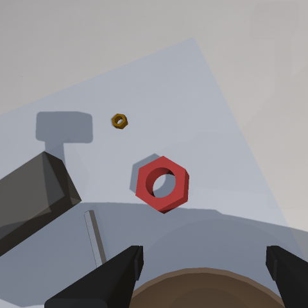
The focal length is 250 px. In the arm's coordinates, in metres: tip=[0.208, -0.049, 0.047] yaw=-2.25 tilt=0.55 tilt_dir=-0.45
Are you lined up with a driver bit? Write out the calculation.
Driver bit: pixel (95, 238)
Going straight down, the gripper lands at: (211, 252)
Error right in the picture ≈ -0.093 m
Error up in the picture ≈ 0.011 m
Picture right, in the arm's axes = (cos(yaw), sin(yaw)) = (cos(-2.25), sin(-2.25)) = (-0.628, -0.778)
Picture up, in the arm's axes = (-sin(yaw), cos(yaw)) = (0.778, -0.628)
Move = error right × picture right + error up × picture up = -0.093 × (-0.628, -0.778) + 0.011 × (0.778, -0.628) = (0.067, 0.065) m
New position = tip + move = (0.208, -0.049) + (0.067, 0.065) = (0.275, 0.016) m
Distance to move = √(0.067² + 0.065²) = 0.093 m
Lined up (within 0.02 m)? 0.093 ≥ 0.02, so no
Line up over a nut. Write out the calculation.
Nut: pixel (150, 178)
Going straight down, the gripper lands at: (211, 252)
Error right in the picture ≈ -0.049 m
Error up in the picture ≈ 0.057 m
Picture right, in the arm's axes = (cos(yaw), sin(yaw)) = (cos(-2.25), sin(-2.25)) = (-0.628, -0.778)
Picture up, in the arm's axes = (-sin(yaw), cos(yaw)) = (0.778, -0.628)
Move = error right × picture right + error up × picture up = -0.049 × (-0.628, -0.778) + 0.057 × (0.778, -0.628) = (0.075, 0.002) m
New position = tip + move = (0.208, -0.049) + (0.075, 0.002) = (0.283, -0.047) m
Distance to move = √(0.075² + 0.002²) = 0.075 m
Lined up to begin with (within 0.02 m)? 0.075 ≥ 0.02, so no
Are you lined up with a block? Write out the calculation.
Block: pixel (27, 202)
Going straight down, the gripper lands at: (211, 252)
Error right in the picture ≈ -0.145 m
Error up in the picture ≈ 0.038 m
Picture right, in the arm's axes = (cos(yaw), sin(yaw)) = (cos(-2.25), sin(-2.25)) = (-0.628, -0.778)
Picture up, in the arm's axes = (-sin(yaw), cos(yaw)) = (0.778, -0.628)
Move = error right × picture right + error up × picture up = -0.145 × (-0.628, -0.778) + 0.038 × (0.778, -0.628) = (0.121, 0.089) m
New position = tip + move = (0.208, -0.049) + (0.121, 0.089) = (0.329, 0.040) m
Distance to move = √(0.121² + 0.089²) = 0.150 m
Lined up (within 0.02 m)? 0.150 ≥ 0.02, so no
